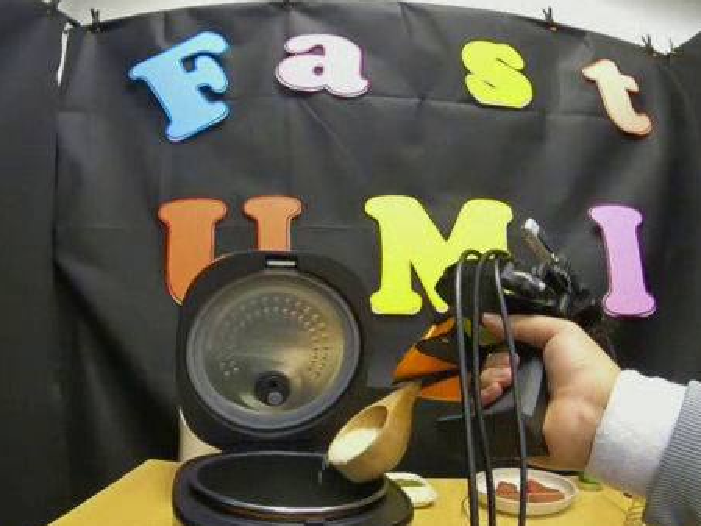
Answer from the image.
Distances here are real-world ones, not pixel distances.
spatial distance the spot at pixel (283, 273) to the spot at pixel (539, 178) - 92.2 cm
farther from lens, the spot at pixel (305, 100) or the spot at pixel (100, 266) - the spot at pixel (305, 100)
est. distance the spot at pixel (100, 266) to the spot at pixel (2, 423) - 47.2 cm
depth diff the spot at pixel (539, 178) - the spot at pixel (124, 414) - 18.4 cm
